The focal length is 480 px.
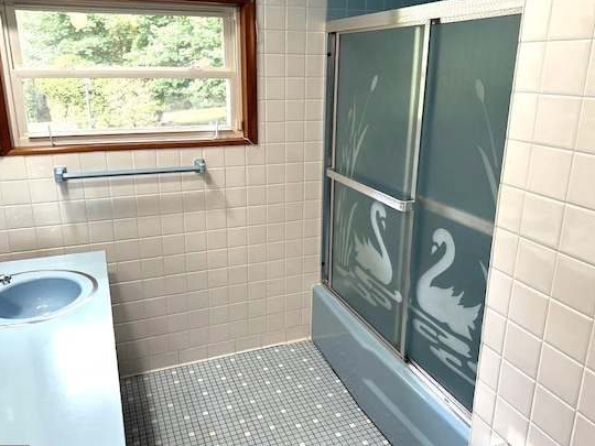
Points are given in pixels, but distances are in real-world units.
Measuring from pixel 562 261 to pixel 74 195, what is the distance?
1866 mm

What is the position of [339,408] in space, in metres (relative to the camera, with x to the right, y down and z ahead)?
(0.19, 0.84, 2.23)

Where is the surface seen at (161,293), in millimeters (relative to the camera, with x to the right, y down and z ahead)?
(-663, 342, 2367)

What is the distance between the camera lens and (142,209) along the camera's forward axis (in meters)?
2.21

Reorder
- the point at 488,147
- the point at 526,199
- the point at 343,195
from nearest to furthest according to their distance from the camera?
the point at 526,199 < the point at 488,147 < the point at 343,195

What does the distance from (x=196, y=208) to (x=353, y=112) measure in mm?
861

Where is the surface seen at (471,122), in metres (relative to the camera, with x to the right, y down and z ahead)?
(0.54, -0.31, 1.49)

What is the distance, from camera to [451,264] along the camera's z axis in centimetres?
166

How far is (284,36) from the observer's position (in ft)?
7.31

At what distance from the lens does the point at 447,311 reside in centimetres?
171

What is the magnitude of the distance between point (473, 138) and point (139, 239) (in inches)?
59.9

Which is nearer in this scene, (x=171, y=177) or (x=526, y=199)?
(x=526, y=199)

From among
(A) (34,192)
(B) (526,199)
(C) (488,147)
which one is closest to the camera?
(B) (526,199)

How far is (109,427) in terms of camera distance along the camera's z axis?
1061mm

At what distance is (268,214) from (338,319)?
632 mm

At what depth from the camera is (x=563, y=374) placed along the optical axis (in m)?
1.04

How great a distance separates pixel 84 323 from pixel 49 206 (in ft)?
2.67

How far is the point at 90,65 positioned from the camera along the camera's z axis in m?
2.04

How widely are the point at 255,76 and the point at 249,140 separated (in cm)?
29

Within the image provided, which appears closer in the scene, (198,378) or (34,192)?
(34,192)

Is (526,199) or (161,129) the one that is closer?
(526,199)

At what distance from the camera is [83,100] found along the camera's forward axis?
2077mm

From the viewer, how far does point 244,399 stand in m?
2.27
